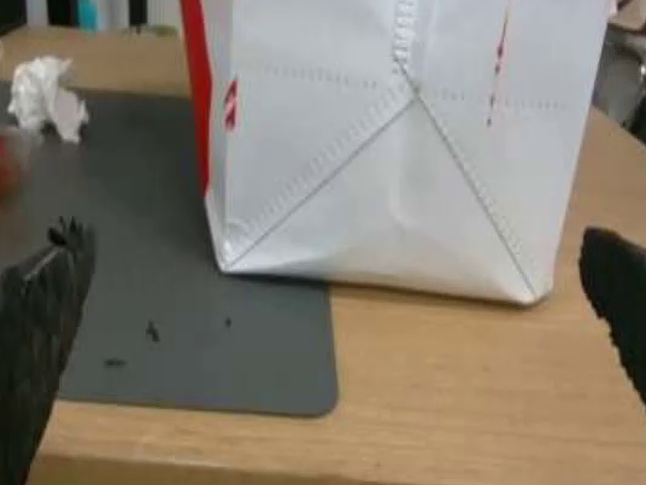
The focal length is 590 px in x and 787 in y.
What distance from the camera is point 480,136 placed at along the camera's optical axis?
323 millimetres

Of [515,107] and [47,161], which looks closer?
[515,107]

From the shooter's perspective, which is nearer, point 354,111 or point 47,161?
point 354,111

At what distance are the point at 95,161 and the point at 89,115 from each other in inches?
3.70

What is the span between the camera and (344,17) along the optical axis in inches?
12.24

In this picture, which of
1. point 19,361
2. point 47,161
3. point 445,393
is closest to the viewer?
point 19,361

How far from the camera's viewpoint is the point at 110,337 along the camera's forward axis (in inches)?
11.58

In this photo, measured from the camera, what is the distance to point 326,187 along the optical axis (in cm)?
33.2

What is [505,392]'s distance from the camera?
1.011ft

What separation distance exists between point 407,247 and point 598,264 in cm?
22.3

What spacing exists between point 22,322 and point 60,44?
704mm

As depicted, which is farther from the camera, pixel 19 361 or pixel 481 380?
pixel 481 380

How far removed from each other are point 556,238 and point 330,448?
175 millimetres

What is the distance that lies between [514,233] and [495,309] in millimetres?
41

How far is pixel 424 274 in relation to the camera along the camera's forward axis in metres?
0.347

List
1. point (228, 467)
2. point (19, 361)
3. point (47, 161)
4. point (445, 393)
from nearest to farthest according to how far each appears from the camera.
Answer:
point (19, 361)
point (228, 467)
point (445, 393)
point (47, 161)

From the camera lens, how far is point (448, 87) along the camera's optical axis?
1.036ft

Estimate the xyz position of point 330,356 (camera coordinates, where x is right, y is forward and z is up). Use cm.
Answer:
(0.4, 30.9, -4.5)

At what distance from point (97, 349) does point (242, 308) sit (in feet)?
0.264

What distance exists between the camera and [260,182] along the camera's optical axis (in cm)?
33.6

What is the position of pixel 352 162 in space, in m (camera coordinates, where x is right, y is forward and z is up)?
(0.016, 0.327, 0.033)

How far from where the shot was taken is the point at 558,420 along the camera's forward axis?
0.298 metres

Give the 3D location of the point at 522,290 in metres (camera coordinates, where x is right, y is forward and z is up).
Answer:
(0.119, 0.357, -0.022)
